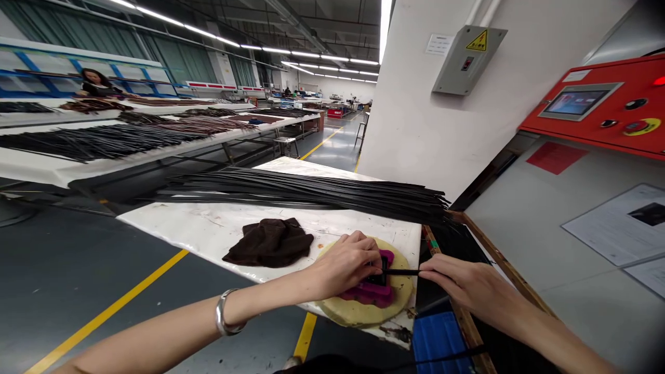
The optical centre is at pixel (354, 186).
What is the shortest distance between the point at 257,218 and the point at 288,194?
13.1 cm

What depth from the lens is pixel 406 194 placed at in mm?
616

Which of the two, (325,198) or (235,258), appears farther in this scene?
(325,198)

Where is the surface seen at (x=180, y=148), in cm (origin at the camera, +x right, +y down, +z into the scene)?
(-161.7, -47.4, 155.4)

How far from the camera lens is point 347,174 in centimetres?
77.5

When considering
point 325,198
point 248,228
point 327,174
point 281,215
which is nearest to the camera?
point 248,228

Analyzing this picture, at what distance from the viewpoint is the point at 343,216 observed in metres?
0.513

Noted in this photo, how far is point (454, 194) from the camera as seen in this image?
50.99 inches

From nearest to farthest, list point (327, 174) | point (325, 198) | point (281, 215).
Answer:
1. point (281, 215)
2. point (325, 198)
3. point (327, 174)

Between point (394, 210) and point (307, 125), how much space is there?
4.897 m

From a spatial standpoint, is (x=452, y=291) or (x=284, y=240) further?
(x=284, y=240)

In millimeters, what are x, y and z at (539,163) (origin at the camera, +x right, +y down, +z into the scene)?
(1102, -181, 992)

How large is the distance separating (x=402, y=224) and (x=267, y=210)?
41.5 cm

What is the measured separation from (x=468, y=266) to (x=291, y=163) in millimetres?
792

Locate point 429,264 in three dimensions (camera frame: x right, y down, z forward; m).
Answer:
(0.110, 0.152, 0.243)

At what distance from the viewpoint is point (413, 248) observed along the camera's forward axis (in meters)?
0.440

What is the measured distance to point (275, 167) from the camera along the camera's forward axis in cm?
74.1

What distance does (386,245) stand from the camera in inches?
14.78

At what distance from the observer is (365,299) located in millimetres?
262

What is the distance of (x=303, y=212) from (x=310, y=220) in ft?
0.141

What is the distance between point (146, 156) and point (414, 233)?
208.5cm

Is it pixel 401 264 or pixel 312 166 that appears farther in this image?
pixel 312 166

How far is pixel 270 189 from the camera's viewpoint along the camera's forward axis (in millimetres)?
566
